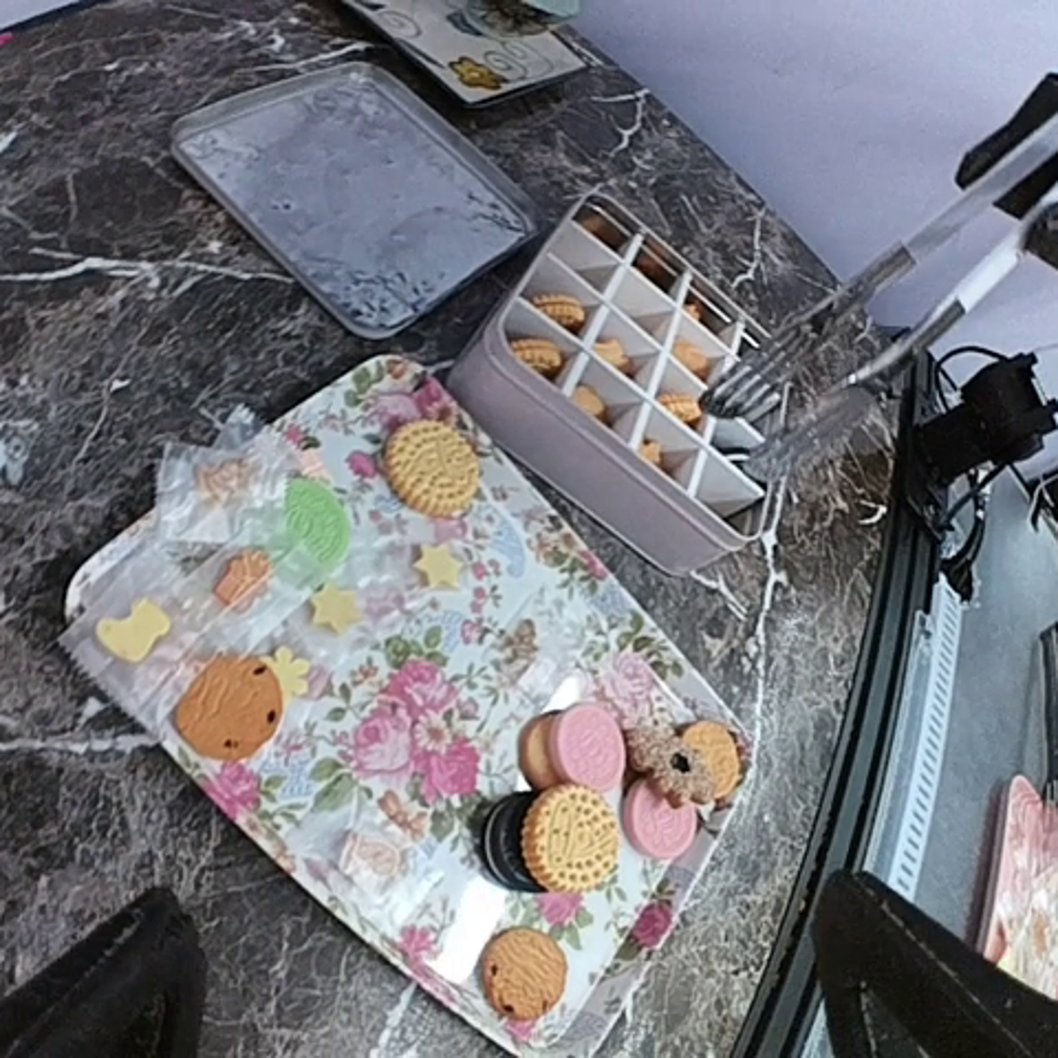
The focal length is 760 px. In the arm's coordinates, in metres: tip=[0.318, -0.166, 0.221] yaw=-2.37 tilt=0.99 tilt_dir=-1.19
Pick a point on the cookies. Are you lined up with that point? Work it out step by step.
Cookies: pixel (430, 468)
Where the gripper would land if lowered vertically: (238, 891)
Offset right in the image ~ 0.069 m
Offset up in the image ~ 0.193 m
Image right, in the arm's axes = (cos(yaw), sin(yaw)) = (cos(-2.37), sin(-2.37)) = (-0.717, -0.697)
Image up, in the arm's axes = (-sin(yaw), cos(yaw)) = (0.697, -0.717)
Move = offset right * image right + offset up * image up = 0.069 * (-0.717, -0.697) + 0.193 * (0.697, -0.717) = (0.085, -0.186) m
Goal = tip + move = (0.318, -0.166) + (0.085, -0.186) = (0.403, -0.352) m
Length of the move = sqrt(0.085**2 + (-0.186)**2) = 0.205 m
Lined up (within 0.02 m)? 0.205 >= 0.02, so no
